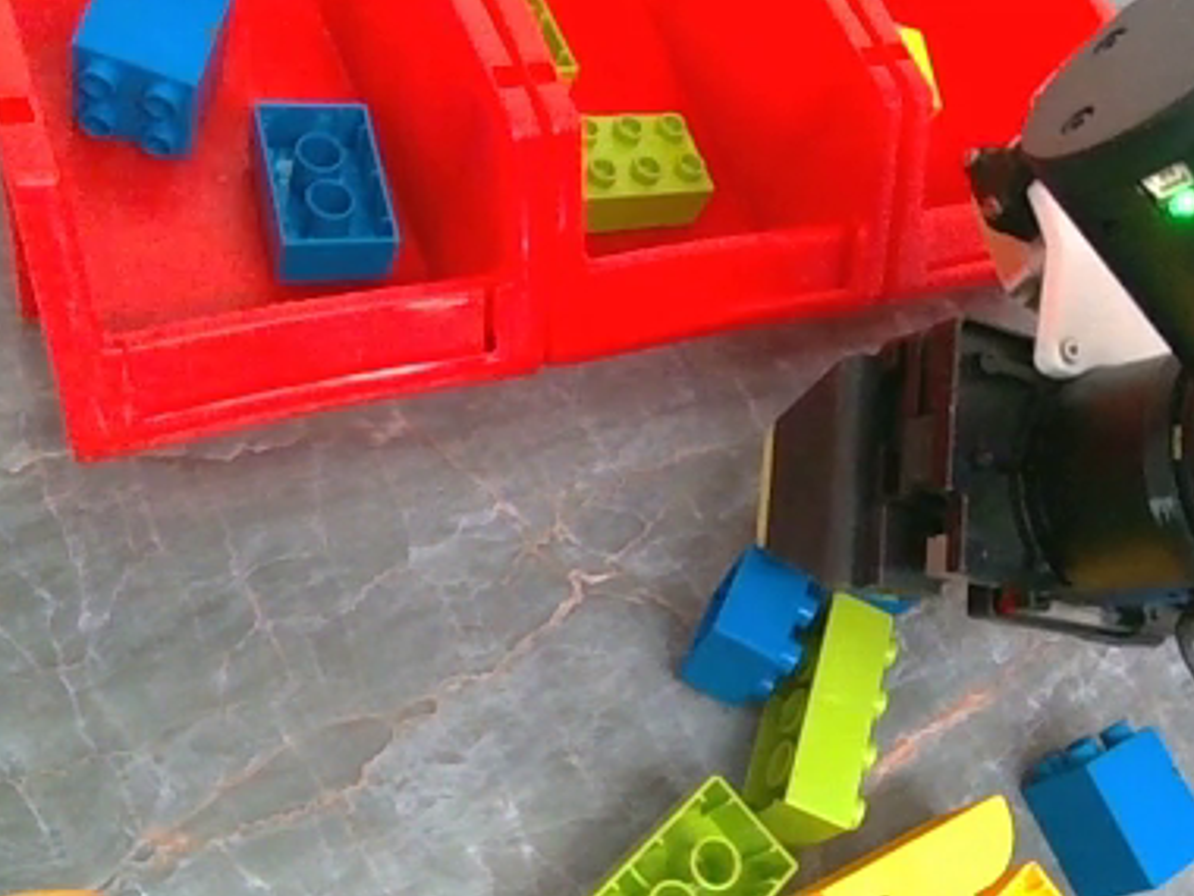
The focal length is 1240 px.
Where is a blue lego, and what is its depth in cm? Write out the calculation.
Pixel: (1120, 818)
Opposite edges: (1081, 742), (1155, 884)
Span in the image = √((1155 - 1081)² + (884 - 742)²) = 160 px
Actual span ≈ 4.3 cm
Depth = focal length × actual span / span in the image = 1240 × 4.3 / 160 = 33.3 cm
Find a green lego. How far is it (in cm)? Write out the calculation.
Pixel: (645, 180)
Opposite edges: (648, 117), (648, 227)
Span in the image = 227 - 117 = 110 px
Actual span ≈ 3.6 cm
Depth = focal length × actual span / span in the image = 1240 × 3.6 / 110 = 40.6 cm
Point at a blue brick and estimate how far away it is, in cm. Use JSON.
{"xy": [149, 33], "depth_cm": 32.8}
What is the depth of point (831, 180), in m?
0.394
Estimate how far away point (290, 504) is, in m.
0.324
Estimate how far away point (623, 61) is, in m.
0.440
